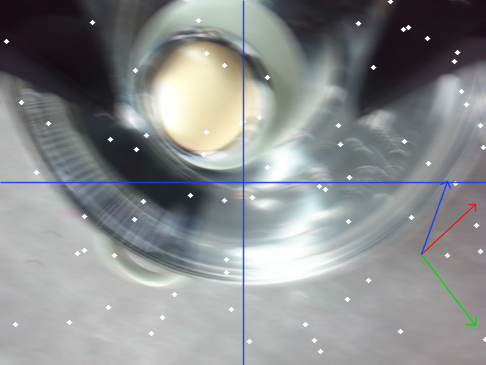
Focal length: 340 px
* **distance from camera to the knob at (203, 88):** 12.4 cm
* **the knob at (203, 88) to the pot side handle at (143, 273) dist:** 17.2 cm
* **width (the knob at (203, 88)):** 3.9 cm
